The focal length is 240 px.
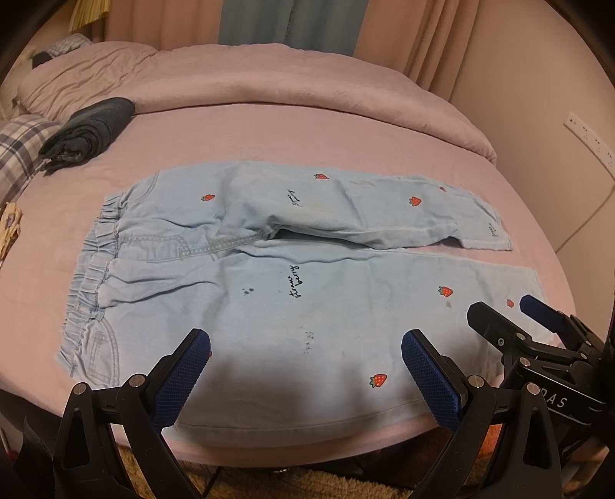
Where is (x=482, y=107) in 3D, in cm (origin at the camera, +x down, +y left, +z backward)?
(-76.9, -89.6, -77.6)

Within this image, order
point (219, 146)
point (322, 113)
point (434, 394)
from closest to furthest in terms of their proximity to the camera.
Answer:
point (434, 394)
point (219, 146)
point (322, 113)

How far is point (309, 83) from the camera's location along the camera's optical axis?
48.2 cm

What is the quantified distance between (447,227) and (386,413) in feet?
0.812

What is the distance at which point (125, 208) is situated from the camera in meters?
0.224

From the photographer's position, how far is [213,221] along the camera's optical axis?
0.235 metres

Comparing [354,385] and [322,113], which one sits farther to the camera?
[322,113]

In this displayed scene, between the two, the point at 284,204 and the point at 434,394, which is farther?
the point at 284,204

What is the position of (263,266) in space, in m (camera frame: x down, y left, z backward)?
(0.009, 0.042, -0.222)

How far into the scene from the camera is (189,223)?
9.12 inches

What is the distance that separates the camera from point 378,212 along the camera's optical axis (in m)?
0.264

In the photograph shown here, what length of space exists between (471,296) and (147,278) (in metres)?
0.370

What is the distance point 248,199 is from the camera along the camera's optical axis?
22.1 centimetres

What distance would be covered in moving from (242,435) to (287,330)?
0.095 metres

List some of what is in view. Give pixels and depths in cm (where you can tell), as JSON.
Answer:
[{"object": "plaid pillow", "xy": [19, 142]}, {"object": "pink bed sheet", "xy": [308, 131], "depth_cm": 42.9}, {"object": "folded dark garment", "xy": [90, 131]}]

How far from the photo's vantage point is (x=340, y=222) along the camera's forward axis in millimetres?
235

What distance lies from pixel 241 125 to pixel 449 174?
0.466m

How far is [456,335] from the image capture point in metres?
0.214
